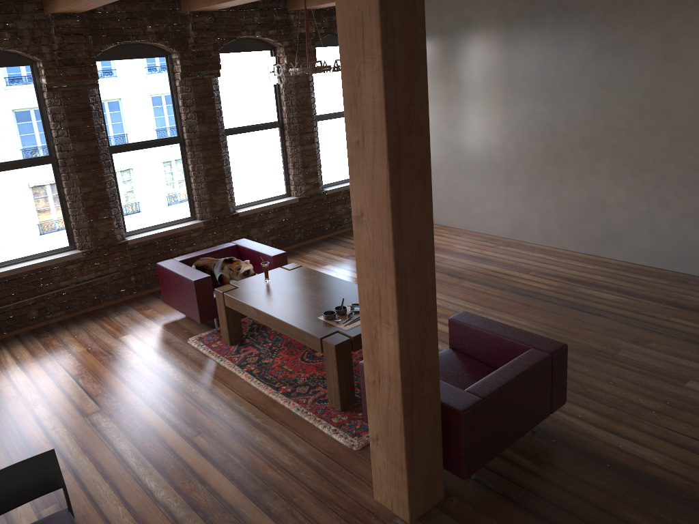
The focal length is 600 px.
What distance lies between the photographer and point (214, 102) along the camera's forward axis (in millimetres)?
7351

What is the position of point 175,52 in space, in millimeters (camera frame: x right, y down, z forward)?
(-2012, -2091, 6976)

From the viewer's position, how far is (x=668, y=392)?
4.36m

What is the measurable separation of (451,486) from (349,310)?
1650mm

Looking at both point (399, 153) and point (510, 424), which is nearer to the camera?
point (399, 153)

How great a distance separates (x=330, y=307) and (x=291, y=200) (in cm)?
361

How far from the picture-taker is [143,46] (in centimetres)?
684

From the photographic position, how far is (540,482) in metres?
3.57

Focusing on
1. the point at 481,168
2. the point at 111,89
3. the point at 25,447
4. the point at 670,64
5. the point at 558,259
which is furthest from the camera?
the point at 481,168

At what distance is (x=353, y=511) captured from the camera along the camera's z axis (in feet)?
11.4

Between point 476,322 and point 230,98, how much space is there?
188 inches

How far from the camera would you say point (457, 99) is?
823cm

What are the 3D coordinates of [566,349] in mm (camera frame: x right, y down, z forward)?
(1407, 751, 3926)

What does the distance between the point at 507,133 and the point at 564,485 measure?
510 cm

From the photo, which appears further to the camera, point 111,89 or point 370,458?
point 111,89

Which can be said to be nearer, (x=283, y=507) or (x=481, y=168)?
(x=283, y=507)

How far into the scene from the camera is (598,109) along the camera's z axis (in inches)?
267

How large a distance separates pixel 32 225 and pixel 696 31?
22.9ft

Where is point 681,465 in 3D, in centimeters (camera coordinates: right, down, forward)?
(199, 139, 362)

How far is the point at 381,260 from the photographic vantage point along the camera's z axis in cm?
296

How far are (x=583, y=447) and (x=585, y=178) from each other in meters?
4.02

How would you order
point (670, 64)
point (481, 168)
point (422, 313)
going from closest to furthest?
1. point (422, 313)
2. point (670, 64)
3. point (481, 168)

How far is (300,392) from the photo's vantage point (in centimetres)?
471
